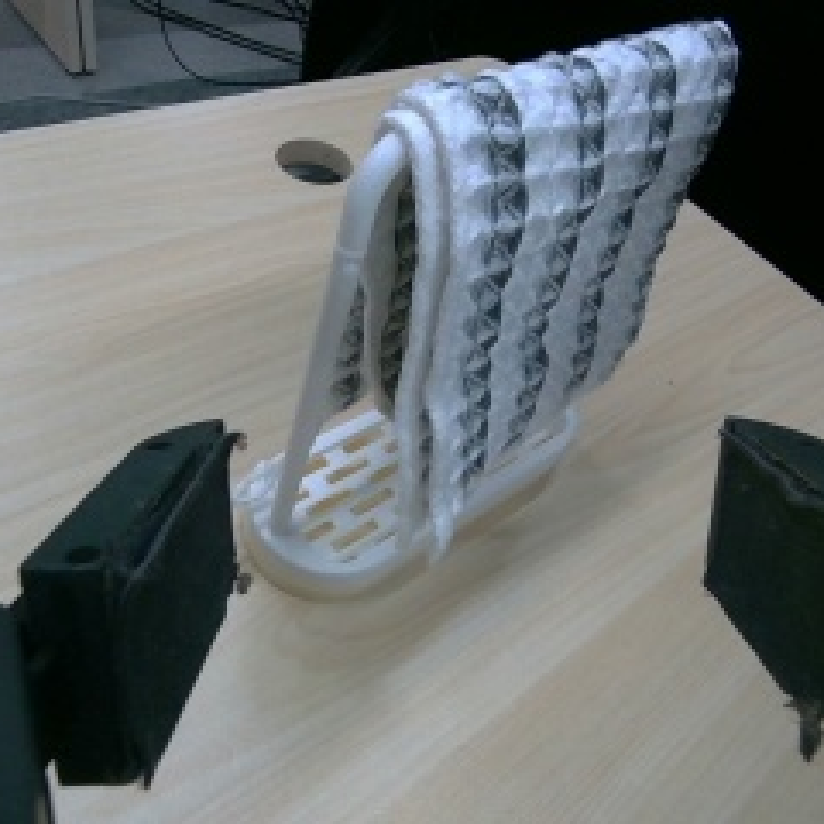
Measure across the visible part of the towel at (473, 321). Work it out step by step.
Real size: about 13.2 cm
Edge pixels: (398, 516), (579, 48)
Size in the image = sqrt((579 - 398)^2 + (516 - 48)^2) = 502 px
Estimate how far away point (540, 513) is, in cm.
34.4
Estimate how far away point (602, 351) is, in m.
0.28
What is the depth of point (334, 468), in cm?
31.7
